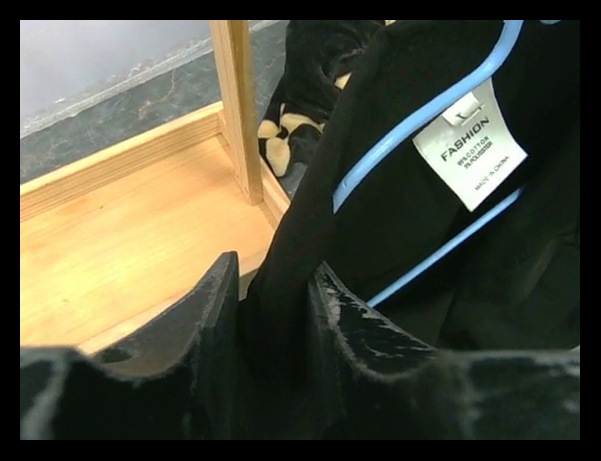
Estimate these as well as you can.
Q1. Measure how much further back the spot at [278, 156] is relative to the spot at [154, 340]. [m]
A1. 0.506 m

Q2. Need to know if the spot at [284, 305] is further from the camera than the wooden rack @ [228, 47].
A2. nope

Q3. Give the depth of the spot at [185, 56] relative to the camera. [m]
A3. 0.704 m

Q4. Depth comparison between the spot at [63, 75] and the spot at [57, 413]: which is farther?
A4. the spot at [63, 75]

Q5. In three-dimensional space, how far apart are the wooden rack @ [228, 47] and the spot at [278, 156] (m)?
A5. 0.239 m

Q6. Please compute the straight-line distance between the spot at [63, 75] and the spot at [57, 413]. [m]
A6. 0.695 m

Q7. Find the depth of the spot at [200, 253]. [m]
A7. 0.554 m

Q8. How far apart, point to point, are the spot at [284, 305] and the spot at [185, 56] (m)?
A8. 0.665 m

